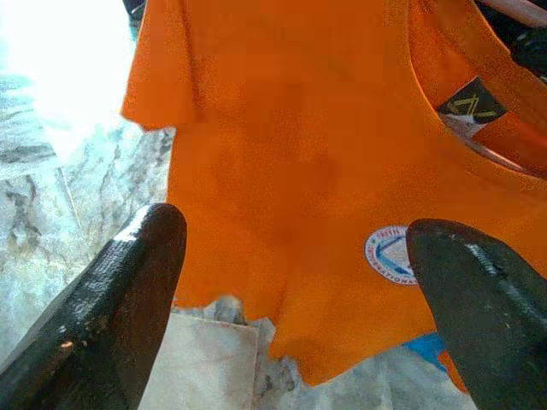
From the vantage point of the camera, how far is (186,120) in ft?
1.08

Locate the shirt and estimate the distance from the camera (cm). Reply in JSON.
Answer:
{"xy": [300, 154], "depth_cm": 31.1}

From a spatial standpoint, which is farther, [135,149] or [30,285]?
[135,149]

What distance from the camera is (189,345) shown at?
727 mm

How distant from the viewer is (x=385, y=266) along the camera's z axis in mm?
337

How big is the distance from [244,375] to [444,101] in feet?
2.20

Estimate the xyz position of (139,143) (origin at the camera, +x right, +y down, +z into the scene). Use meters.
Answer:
(-0.424, -0.191, 1.061)

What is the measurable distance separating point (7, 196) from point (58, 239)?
18.8cm

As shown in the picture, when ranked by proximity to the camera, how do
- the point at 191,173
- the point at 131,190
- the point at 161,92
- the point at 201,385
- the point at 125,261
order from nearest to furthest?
the point at 125,261, the point at 161,92, the point at 191,173, the point at 201,385, the point at 131,190

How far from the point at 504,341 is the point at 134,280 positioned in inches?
2.73

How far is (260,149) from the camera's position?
328 millimetres

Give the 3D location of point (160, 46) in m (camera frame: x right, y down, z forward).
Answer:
(-0.096, -0.130, 0.282)

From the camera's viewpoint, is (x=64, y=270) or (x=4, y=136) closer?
(x=64, y=270)

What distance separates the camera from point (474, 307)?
0.234ft

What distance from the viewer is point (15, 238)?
0.79m

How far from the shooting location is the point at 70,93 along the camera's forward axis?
113.2 centimetres

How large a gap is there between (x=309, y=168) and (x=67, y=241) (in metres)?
0.73

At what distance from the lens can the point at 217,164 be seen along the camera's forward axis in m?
0.36
